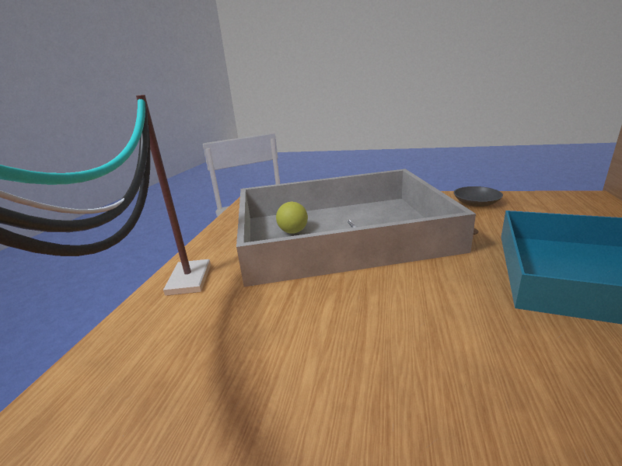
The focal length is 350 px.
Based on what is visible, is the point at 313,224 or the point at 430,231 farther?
the point at 313,224

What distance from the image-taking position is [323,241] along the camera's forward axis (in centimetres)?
57.0

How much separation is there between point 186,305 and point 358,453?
341 mm

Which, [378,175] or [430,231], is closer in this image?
[430,231]

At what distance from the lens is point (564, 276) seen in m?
0.539

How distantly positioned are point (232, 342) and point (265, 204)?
1.384ft

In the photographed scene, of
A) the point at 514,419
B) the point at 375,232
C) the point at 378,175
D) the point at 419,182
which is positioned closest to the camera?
the point at 514,419

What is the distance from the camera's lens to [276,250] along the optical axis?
564 millimetres

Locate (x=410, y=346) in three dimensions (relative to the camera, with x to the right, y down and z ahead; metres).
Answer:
(0.124, 0.141, 0.437)

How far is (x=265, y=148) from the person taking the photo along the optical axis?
2.092 metres

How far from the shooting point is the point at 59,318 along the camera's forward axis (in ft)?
6.626

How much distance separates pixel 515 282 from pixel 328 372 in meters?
0.299

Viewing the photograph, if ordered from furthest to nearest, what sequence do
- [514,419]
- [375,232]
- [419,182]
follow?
[419,182], [375,232], [514,419]

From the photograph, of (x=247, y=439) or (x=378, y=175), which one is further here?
(x=378, y=175)

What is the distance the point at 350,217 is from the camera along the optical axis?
0.799 m

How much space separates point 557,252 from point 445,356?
1.105ft

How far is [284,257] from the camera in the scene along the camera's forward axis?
0.572 metres

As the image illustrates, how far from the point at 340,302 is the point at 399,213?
1.144ft

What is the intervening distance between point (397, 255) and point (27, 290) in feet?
8.738

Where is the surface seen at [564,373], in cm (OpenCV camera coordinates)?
(27.7, 15.3, 38.4)

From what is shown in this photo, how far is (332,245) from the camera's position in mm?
576

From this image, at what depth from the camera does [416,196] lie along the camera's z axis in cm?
79.4

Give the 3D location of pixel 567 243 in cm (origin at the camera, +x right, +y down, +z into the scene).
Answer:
(45.6, 1.9, 62.6)
